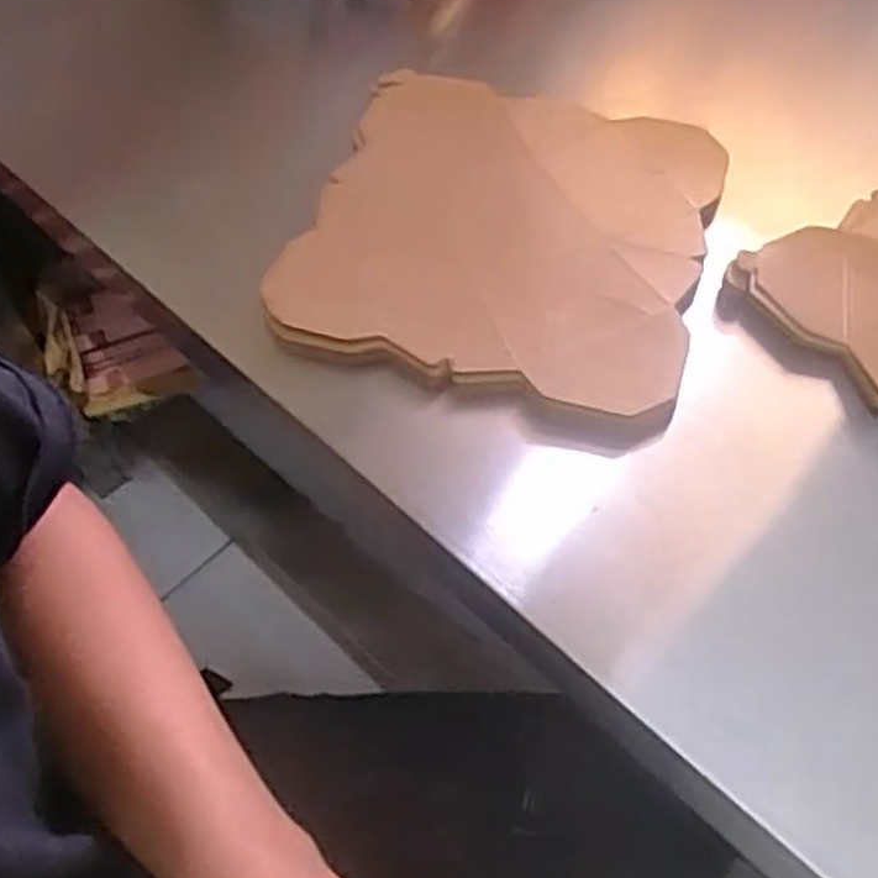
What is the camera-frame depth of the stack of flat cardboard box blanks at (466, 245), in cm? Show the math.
Edges: (264, 277), (685, 367)
True size across the line of sight ≈ 26.4 cm
Apparent size = √((685 - 264)² + (367 - 277)²) = 431 px
Focal length ≈ 930 px
Depth = focal length × true size / apparent size = 930 × 26.4 / 431 = 57.0 cm
